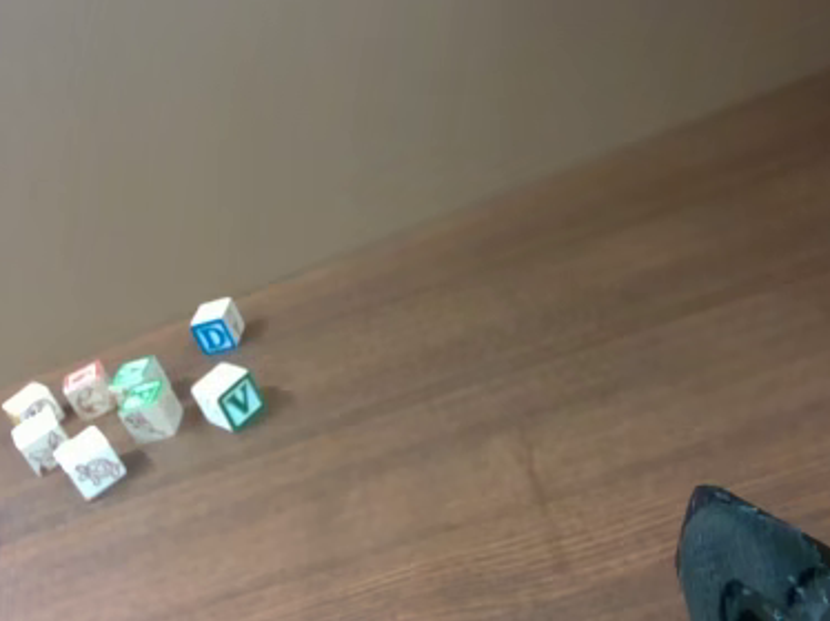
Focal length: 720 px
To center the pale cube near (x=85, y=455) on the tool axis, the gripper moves 15.6 centimeters left and 22.8 centimeters down.
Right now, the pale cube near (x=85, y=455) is 39.5 centimeters from the gripper tips.
